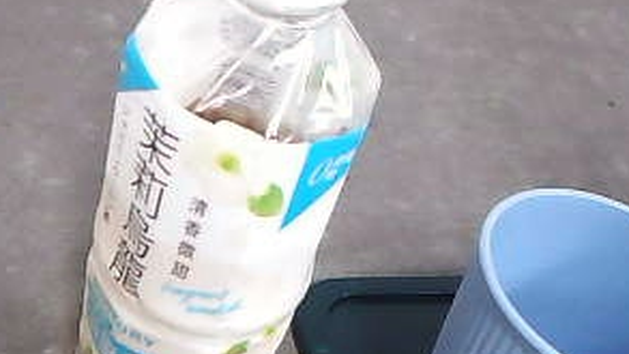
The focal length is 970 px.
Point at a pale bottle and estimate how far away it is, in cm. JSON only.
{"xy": [226, 213], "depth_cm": 24.1}
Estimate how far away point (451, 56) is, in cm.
57.1
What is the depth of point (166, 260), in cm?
25.8
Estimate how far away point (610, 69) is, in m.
0.599
